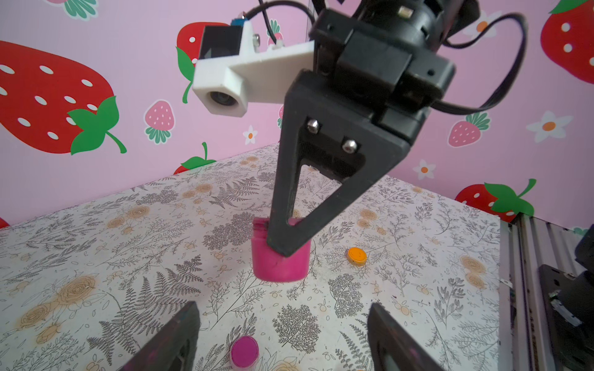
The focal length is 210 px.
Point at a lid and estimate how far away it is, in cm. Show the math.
Position in the image: (244, 349)
Edge pixels: (230, 351), (258, 351)
Span in pixels = 258 - 230 = 28 px
True span: about 3.2 cm
Depth = focal length * true span / span in pixels = 210 * 3.2 / 28 = 24.0 cm
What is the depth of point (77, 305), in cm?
27.5
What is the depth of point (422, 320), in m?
0.296
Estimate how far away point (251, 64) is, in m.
0.121
